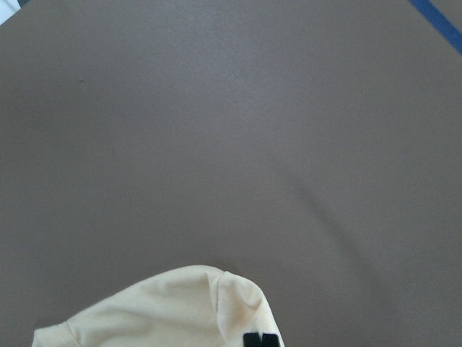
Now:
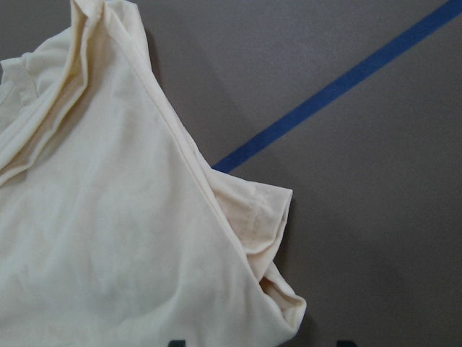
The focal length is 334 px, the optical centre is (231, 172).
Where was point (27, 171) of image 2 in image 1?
out of view
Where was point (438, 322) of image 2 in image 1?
out of view
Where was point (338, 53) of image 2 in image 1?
out of view
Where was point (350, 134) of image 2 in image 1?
out of view
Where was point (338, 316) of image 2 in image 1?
out of view
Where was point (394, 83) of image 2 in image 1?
out of view
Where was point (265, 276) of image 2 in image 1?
out of view
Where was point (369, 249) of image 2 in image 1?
out of view
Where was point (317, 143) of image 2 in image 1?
out of view
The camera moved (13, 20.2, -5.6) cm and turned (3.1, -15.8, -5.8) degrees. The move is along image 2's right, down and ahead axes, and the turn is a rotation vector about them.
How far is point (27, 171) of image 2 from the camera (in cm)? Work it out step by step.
Same point in image 1: out of view, so can't triangulate
Depth by eye: about 27.1 cm
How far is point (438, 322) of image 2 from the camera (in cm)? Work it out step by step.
Same point in image 1: out of view, so can't triangulate
Depth by eye: about 15.8 cm
